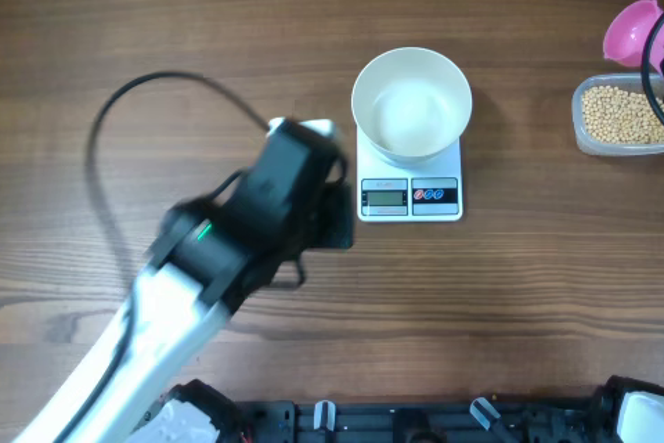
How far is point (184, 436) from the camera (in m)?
0.62
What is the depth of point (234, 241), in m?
0.46
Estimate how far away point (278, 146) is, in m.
0.50
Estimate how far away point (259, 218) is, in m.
0.51
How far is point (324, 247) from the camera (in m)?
0.63
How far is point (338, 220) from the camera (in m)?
0.62
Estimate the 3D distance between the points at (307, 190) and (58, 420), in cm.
24.1
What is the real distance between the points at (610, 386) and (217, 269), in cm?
49.8
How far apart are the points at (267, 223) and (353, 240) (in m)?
0.14
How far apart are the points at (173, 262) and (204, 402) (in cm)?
29.7
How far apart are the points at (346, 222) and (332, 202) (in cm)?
2.4
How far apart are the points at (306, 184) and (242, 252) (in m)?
0.09
